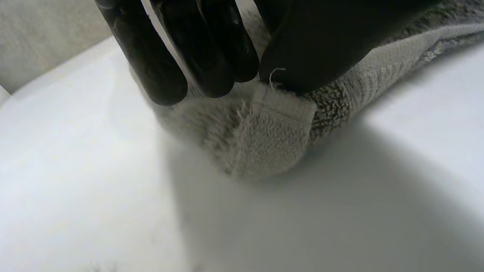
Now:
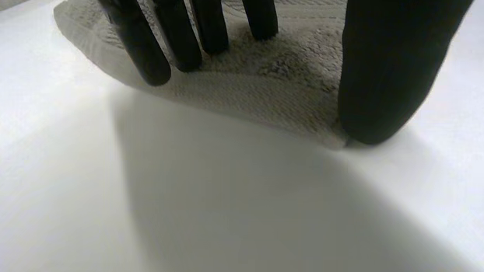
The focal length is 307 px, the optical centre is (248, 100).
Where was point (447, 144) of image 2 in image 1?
out of view
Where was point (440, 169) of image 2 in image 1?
out of view
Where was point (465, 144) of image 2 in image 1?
out of view
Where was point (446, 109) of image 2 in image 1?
out of view
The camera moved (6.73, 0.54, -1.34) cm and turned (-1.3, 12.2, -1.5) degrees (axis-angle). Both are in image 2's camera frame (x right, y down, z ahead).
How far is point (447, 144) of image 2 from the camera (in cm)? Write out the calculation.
Match in image 1: out of view, so can't triangulate
Depth by eye ≈ 19.0 cm
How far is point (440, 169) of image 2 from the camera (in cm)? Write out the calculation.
Match in image 1: out of view, so can't triangulate
Depth by eye ≈ 18.0 cm
